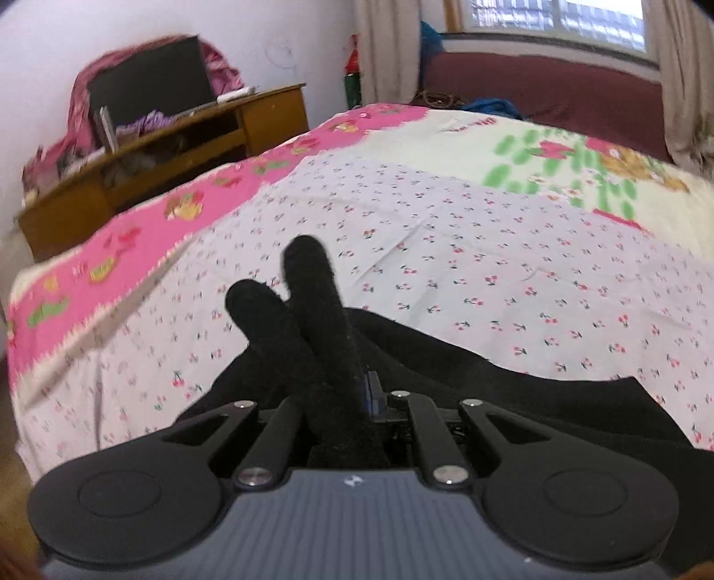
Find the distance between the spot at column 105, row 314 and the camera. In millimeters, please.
Approximately 362 millimeters.
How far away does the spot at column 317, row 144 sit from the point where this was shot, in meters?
The spot at column 317, row 144 sits about 0.888 meters away.
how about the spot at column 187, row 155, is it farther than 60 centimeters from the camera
yes
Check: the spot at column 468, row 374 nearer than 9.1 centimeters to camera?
no
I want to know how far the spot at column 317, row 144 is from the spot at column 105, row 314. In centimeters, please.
They're about 73.9 centimeters apart.
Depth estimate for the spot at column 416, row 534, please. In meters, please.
It's roughly 0.041 meters from the lens.
